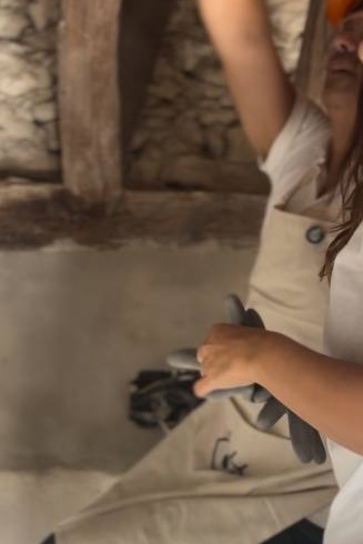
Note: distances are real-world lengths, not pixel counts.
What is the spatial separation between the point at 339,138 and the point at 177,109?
0.63m

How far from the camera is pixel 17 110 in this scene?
6.50 feet

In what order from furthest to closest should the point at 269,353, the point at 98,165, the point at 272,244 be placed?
the point at 98,165 > the point at 272,244 > the point at 269,353

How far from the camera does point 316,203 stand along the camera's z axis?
4.88ft

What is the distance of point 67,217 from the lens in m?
1.99

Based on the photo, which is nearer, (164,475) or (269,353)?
(269,353)

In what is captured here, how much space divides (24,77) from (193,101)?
34 cm

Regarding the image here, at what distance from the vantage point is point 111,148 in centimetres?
186

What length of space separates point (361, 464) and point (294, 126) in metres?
0.62

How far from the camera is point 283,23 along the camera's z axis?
6.52ft

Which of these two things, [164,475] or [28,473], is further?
[28,473]

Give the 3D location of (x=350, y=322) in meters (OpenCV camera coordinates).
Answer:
(0.18, 0.05, 1.07)

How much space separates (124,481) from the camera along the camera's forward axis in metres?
1.60

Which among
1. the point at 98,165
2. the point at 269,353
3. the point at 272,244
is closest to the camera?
the point at 269,353

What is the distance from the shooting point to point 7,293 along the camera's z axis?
2036mm

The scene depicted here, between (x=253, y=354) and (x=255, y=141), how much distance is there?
1.99 ft

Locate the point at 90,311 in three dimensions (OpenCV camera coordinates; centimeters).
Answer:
(-18, 8, 205)

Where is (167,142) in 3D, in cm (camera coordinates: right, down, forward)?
(-3, -26, 204)

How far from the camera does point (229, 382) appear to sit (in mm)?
1125

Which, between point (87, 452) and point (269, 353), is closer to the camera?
point (269, 353)

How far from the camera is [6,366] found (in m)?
2.00

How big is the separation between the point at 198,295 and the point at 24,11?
0.66 m

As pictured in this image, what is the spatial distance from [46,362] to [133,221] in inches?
12.7
